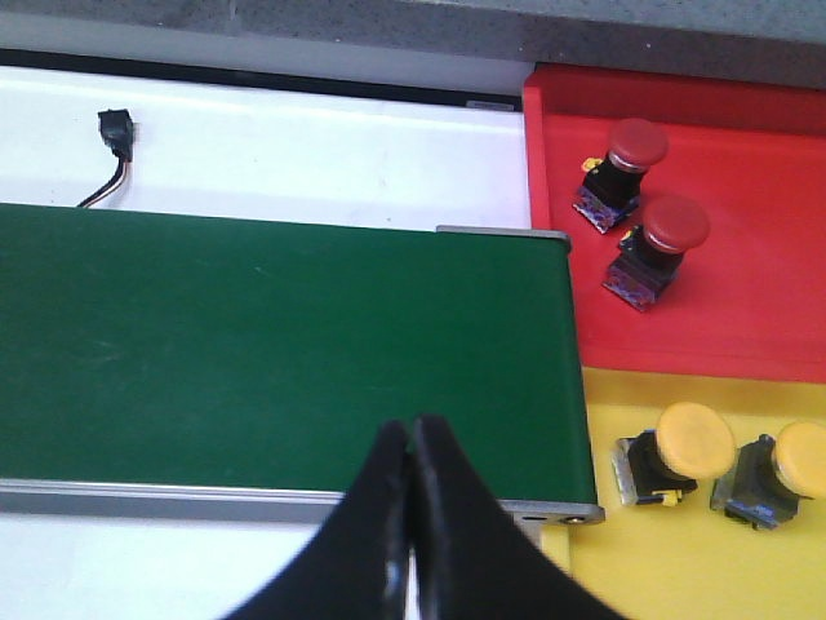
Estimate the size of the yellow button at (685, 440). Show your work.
Physical span ≈ 3.6 cm
Edge pixels: (656, 440), (733, 440)
Span in pixels = 733 − 656 = 77 px
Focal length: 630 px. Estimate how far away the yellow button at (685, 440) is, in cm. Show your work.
Depth = focal length × physical span ÷ span in pixels = 630 × 3.6 ÷ 77 = 29.5 cm
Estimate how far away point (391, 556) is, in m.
0.072
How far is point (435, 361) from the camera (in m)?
0.324
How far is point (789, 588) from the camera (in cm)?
33.8
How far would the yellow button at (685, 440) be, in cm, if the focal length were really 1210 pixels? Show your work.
Depth = focal length × physical span ÷ span in pixels = 1210 × 3.6 ÷ 77 = 56.6 cm
